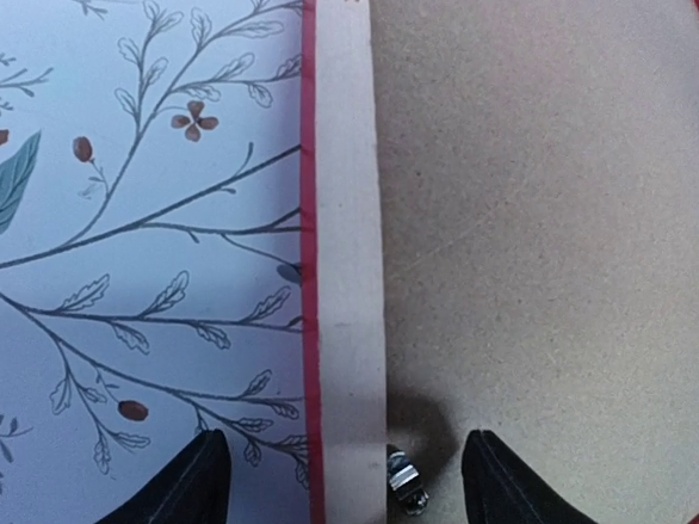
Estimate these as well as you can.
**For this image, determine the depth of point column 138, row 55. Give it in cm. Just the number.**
9.8

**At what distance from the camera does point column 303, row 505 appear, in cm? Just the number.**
10.2

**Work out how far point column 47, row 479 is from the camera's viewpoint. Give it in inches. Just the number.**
3.2

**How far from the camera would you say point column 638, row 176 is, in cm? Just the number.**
15.5

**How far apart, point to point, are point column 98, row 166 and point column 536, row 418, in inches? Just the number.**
6.3

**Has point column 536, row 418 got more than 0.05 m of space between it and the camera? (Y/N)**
Y

